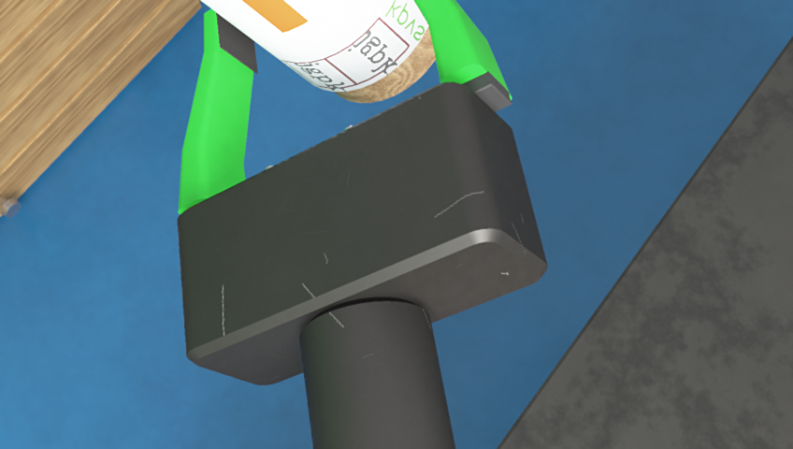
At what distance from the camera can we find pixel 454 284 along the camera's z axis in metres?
0.318

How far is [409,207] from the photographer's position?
308 mm

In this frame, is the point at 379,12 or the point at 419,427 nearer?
the point at 419,427

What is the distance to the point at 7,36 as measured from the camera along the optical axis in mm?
1136

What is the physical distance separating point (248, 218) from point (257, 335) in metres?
0.041

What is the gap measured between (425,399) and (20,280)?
3.783ft

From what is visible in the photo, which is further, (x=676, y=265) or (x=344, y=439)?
(x=676, y=265)

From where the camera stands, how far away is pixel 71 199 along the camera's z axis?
4.494 ft

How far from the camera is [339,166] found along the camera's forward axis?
329 millimetres

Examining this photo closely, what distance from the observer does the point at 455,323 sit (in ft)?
4.281

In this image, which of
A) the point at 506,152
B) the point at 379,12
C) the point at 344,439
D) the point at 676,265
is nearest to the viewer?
the point at 344,439

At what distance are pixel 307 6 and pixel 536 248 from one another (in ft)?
0.427

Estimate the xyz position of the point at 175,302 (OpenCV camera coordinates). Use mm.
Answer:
(-291, 103, 1322)

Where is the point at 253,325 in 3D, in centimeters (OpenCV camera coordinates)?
(-4.6, 3.3, 32.6)

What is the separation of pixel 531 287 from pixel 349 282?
40.41 inches

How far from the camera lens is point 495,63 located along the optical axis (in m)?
0.350

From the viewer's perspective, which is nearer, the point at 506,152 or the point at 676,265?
the point at 506,152

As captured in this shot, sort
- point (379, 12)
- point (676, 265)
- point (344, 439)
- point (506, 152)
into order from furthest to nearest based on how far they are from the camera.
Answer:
1. point (676, 265)
2. point (379, 12)
3. point (506, 152)
4. point (344, 439)

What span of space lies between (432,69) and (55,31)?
507 mm

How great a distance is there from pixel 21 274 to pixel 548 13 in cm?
81.4

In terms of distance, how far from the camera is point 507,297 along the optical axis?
51.72 inches

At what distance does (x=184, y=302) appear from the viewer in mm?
347

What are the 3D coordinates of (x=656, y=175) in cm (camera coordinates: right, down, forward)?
(35.3, -6.7, 136.1)
